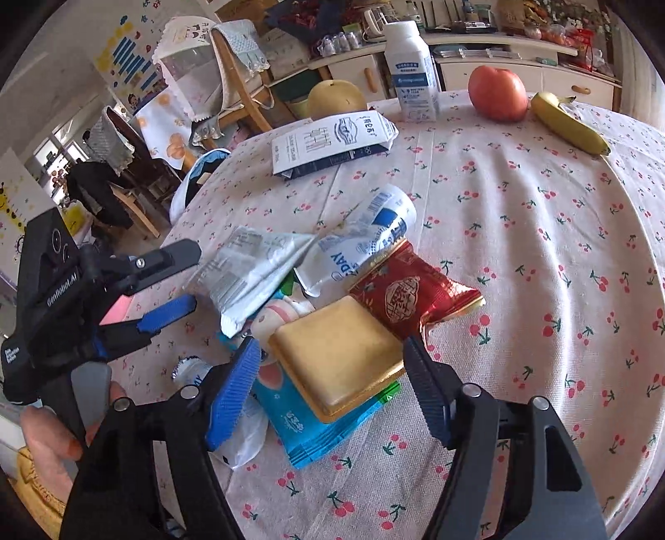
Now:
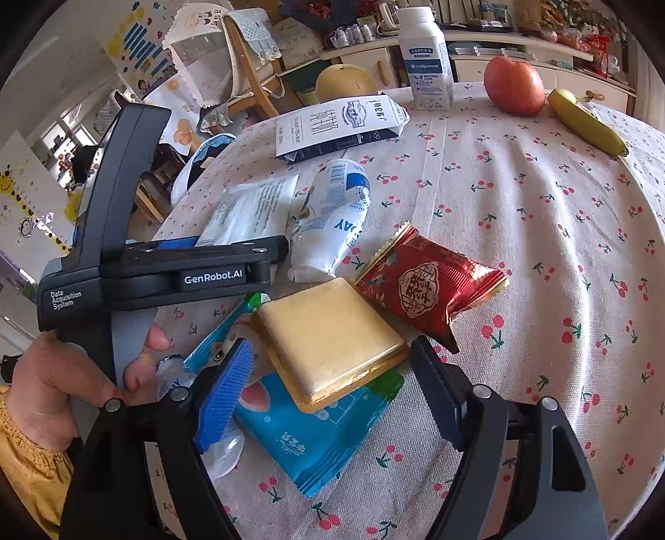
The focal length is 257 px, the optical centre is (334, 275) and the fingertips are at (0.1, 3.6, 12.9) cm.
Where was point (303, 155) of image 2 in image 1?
[299, 171]
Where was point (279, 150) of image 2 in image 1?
[276, 168]
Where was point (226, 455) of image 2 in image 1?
[244, 453]
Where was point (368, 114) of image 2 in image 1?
[359, 130]
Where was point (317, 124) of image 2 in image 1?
[311, 142]
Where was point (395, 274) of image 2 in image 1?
[384, 284]
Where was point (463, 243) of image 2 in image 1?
[450, 251]
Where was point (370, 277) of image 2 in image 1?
[363, 283]
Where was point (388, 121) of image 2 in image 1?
[378, 136]
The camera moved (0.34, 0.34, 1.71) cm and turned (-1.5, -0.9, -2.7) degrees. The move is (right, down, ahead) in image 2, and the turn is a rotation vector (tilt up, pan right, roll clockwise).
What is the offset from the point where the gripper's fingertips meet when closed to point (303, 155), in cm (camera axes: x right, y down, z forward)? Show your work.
Same point in image 1: (299, 171)
Lens distortion: small
Without the rotation = (299, 171) rotated by (1.5, 0.9, 2.7) degrees = (308, 162)
Shift in y = 162 - 155 = 7 px, too small to triangulate
Estimated depth ≈ 25.6 cm
Right of the camera ≈ -3.4 cm
Down from the camera ≈ -13.0 cm
Offset = (right, down, depth) - fingertips = (-3.4, -13.0, 25.6) - (0.1, 3.6, 12.9) = (-3.5, -16.6, 12.7) cm
If I closed now, would that point be between the fingertips? no
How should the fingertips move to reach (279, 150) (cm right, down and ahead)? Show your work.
Same point in image 1: (276, 168)
Lens distortion: too large to triangulate
Estimated depth ≈ 24.5 cm
Right of the camera ≈ -5.8 cm
Down from the camera ≈ -13.2 cm
Offset = (right, down, depth) - fingertips = (-5.8, -13.2, 24.5) - (0.1, 3.6, 12.9) = (-5.9, -16.8, 11.6) cm
If I closed now, would that point be between the fingertips? no
